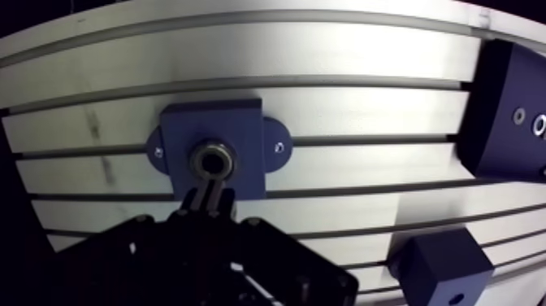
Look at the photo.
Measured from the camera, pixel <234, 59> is 22.0 cm away.
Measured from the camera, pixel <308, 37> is 21.3 cm away.
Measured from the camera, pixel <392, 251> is 31.3 cm away.
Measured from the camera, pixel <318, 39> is 21.4 cm away.
